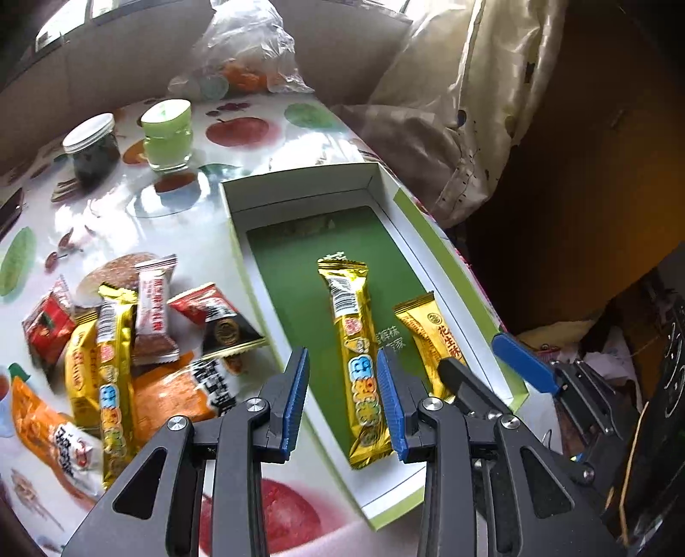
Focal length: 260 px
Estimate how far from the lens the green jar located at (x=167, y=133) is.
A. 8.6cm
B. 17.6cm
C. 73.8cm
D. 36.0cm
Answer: B. 17.6cm
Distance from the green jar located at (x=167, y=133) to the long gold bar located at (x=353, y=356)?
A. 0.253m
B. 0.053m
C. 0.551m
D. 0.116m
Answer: A. 0.253m
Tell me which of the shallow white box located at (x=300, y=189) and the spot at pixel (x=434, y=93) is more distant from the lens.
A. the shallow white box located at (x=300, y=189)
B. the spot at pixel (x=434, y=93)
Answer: B. the spot at pixel (x=434, y=93)
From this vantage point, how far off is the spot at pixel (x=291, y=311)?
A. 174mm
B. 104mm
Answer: A. 174mm
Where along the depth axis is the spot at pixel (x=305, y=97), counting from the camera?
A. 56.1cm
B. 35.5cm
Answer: B. 35.5cm
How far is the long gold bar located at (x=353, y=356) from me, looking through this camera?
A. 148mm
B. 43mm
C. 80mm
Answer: A. 148mm
